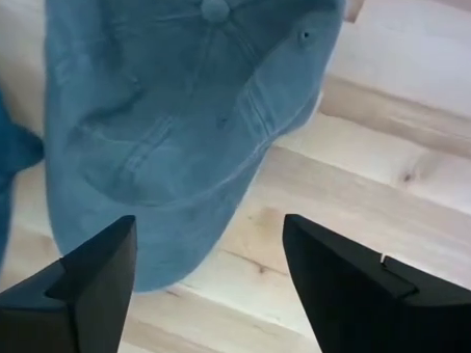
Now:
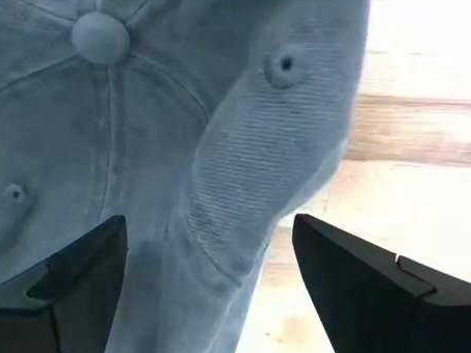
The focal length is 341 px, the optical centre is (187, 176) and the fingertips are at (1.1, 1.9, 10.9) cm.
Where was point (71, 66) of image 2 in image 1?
[189, 21]
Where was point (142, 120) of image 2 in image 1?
[218, 60]
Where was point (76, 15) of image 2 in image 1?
out of view
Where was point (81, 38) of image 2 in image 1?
[206, 6]
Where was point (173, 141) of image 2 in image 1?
[230, 76]
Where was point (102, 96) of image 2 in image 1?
[201, 41]
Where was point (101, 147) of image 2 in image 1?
[190, 70]
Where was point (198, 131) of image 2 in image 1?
[249, 72]
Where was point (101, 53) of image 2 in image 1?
[211, 15]
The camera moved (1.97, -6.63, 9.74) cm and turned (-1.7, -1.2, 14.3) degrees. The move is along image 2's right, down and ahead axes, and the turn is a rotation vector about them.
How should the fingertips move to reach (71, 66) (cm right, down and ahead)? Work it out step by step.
Same point in image 1: (189, 21)
Lens distortion: small
With the camera's turn undone = (189, 21) rotated by (1.7, 1.2, -14.3) degrees = (156, 12)
Disparity in x = 156 - 71 = 85 px
Pixels from centre = 156 - 187 = -31 px
Depth = (focal length × move right - pixels from centre × move ahead) / disparity = (341 × 1.97 - (-31) × 9.74) / 85 = (671.77 - (-301.94)) / 85 = 973.71 / 85 = 11.5 cm
Right of the camera = (x - centre x) × depth / focal length = (71 - 187) × 11.5 / 341 = -3.9 cm
Down from the camera = (y - centre y) × depth / focal length = (66 - 176) × 11.5 / 341 = -3.7 cm
Offset = (right, down, depth) - fingertips = (-3.9, -3.7, 11.5) - (1.1, 1.9, 10.9) = (-5.0, -5.6, 0.6) cm
Between the fingers? no
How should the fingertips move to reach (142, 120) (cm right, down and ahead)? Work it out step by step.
Same point in image 1: (218, 60)
Lens distortion: small
With the camera's turn undone = (218, 60) rotated by (1.7, 1.2, -14.3) degrees = (194, 44)
Disparity in y = 44 - 120 = -76 px
Pixels from centre = 44 - 176 = -132 px
Depth = (focal length × move down - pixels from centre × move ahead) / disparity = (341 × (-6.63) - (-132) × 9.74) / (-76) = (-2260.83 - (-1285.68)) / (-76) = -975.15 / (-76) = 12.8 cm
Right of the camera = (x - centre x) × depth / focal length = (142 - 187) × 12.8 / 341 = -1.7 cm
Down from the camera = (y - centre y) × depth / focal length = (120 - 176) × 12.8 / 341 = -2.1 cm
Offset = (right, down, depth) - fingertips = (-1.7, -2.1, 12.8) - (1.1, 1.9, 10.9) = (-2.8, -4.0, 1.9) cm
Between the fingers? no
